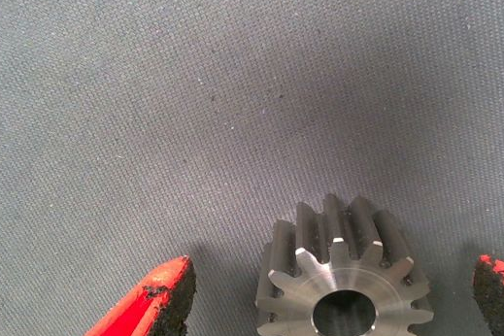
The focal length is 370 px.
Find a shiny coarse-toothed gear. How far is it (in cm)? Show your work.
Pixel: (334, 316)
Opposite edges: (259, 332), (408, 252)
Span in the image = √((408 - 259)² + (332 - 252)²) = 169 px
Physical span ≈ 4.0 cm
Distance from the camera = focal length · physical span / span in the image = 370 · 4.0 / 169 = 8.8 cm
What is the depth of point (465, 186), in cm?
10.4
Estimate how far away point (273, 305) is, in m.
0.085
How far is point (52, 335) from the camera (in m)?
0.116
